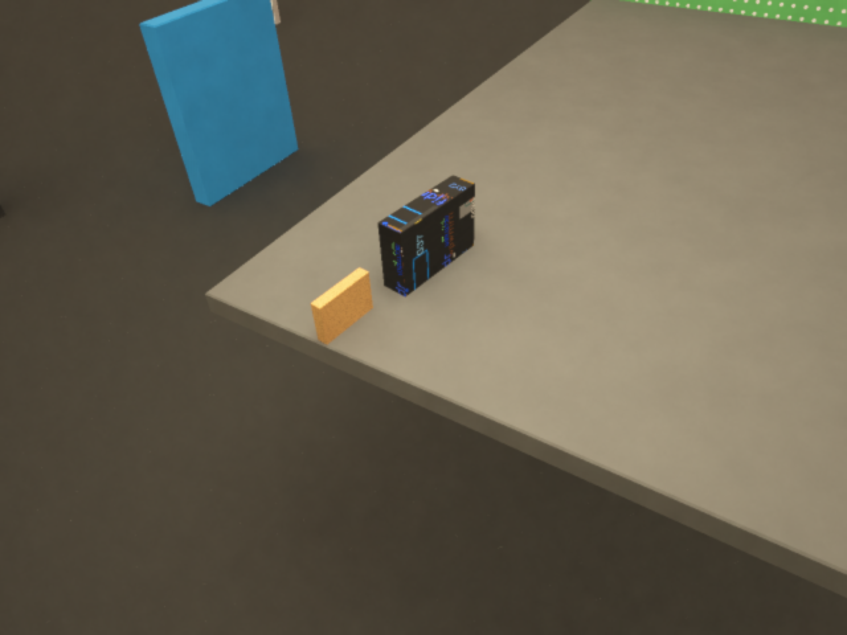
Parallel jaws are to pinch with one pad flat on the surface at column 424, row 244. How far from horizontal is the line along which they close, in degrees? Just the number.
0
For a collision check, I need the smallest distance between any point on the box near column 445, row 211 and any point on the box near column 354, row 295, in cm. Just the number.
3.5
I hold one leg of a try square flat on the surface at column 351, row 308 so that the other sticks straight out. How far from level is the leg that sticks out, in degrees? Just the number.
0
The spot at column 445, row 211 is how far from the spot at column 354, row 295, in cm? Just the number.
13.7
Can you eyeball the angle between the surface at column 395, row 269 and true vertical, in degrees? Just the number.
0
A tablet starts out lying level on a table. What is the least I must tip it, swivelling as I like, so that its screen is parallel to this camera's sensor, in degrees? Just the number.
48
